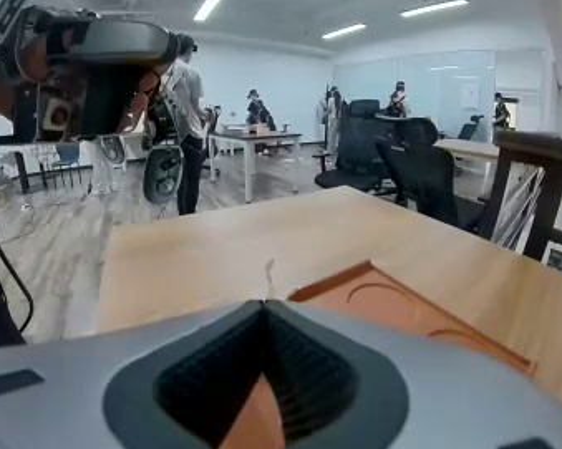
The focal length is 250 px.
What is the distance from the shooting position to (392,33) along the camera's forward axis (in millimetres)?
4447

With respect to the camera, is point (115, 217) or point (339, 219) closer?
point (339, 219)

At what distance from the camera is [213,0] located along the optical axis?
2747 mm

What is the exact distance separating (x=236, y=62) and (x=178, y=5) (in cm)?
167.3

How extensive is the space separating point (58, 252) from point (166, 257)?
2035 millimetres

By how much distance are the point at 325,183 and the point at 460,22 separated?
481.6 cm

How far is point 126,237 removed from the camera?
0.556 m

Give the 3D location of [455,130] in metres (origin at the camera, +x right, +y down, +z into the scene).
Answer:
(3.539, -1.743, 4.262)

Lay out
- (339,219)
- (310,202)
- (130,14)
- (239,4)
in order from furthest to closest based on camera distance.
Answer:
(239,4) > (130,14) > (310,202) > (339,219)

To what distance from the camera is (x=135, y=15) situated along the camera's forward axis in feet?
10.276

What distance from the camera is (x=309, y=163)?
15.892 feet

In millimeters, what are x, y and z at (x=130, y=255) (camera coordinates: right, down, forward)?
(-322, 78, 492)

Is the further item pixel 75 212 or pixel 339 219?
pixel 75 212

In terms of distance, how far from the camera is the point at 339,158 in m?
2.501

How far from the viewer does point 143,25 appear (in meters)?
0.128

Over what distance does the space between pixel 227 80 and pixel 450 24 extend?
4802 millimetres

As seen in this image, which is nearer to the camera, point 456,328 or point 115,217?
point 456,328

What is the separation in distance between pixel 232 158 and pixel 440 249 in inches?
197.95

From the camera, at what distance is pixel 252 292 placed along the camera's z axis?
1.404 ft

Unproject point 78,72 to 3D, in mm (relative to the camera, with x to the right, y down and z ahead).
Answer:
(-178, -127, 152)

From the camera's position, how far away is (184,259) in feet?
1.649

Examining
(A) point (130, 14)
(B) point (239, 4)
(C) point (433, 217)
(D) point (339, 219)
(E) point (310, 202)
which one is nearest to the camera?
(D) point (339, 219)

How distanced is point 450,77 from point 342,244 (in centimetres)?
551.7
